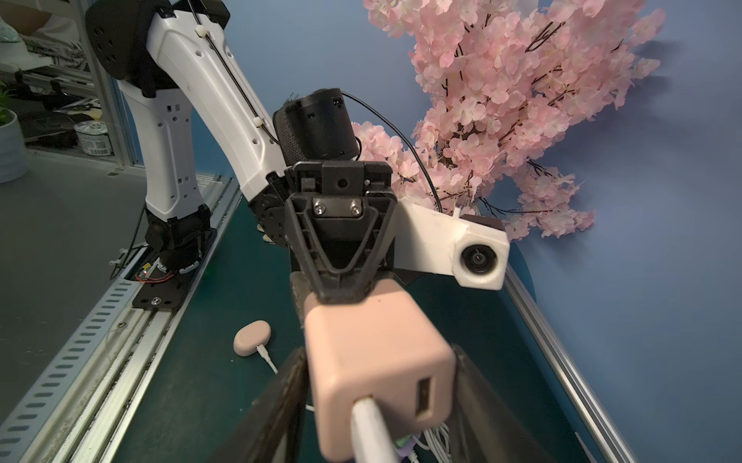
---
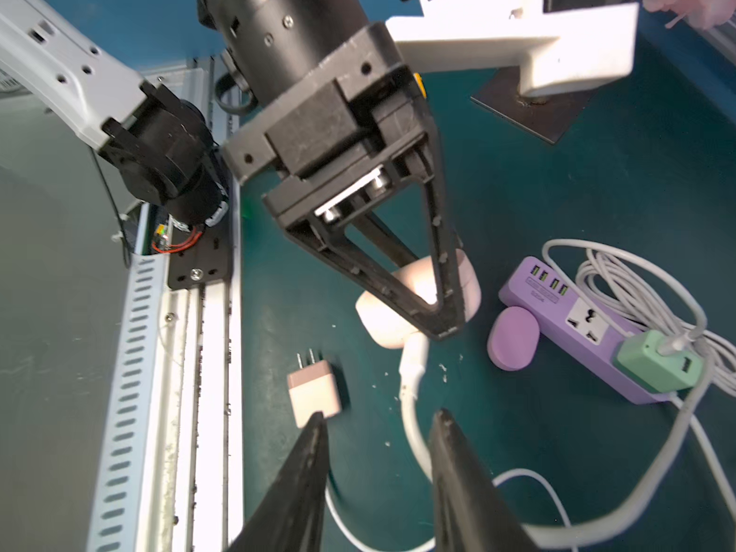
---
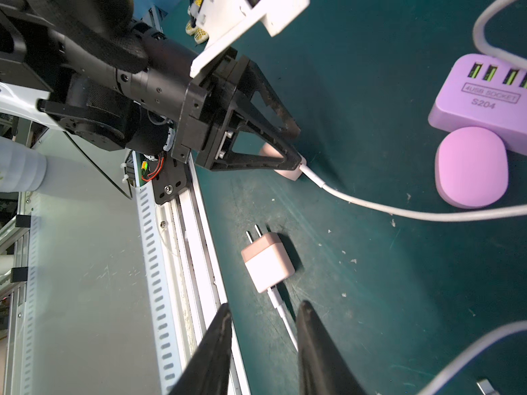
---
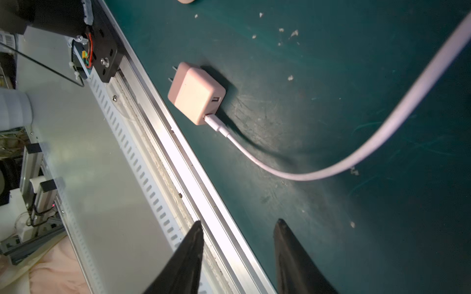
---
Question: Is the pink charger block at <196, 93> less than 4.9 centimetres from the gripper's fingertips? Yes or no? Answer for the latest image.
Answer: no

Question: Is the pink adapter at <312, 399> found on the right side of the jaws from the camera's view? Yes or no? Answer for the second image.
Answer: no

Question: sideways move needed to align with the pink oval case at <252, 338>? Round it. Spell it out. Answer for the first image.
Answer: twenty-one centimetres to the left

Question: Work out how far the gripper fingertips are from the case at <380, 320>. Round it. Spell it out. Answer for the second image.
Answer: six centimetres

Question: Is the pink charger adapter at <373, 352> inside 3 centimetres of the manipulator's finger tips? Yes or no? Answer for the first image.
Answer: yes

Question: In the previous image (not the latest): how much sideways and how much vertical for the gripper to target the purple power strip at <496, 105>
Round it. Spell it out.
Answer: eighteen centimetres to the right, six centimetres up

